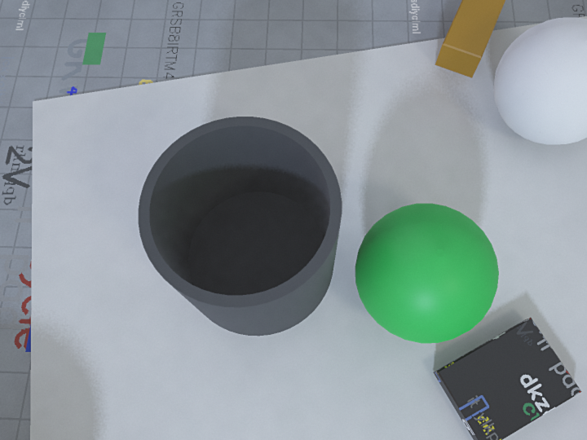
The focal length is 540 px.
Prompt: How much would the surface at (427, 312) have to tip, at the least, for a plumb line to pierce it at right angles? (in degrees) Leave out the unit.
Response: 49

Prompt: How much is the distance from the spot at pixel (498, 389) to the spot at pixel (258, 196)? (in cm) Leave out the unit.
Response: 15.8

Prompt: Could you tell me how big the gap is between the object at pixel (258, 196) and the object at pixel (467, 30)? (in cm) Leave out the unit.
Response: 12.3

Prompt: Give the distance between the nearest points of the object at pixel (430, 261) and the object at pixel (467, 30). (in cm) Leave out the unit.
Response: 10.6

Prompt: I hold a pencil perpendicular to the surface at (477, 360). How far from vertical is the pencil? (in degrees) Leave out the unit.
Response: 0

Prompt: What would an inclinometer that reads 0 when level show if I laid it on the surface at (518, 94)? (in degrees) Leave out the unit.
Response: 69

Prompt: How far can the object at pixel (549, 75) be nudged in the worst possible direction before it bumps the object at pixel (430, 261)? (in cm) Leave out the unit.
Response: 6.6

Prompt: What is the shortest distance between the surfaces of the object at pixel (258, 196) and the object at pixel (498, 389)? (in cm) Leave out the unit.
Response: 6.7

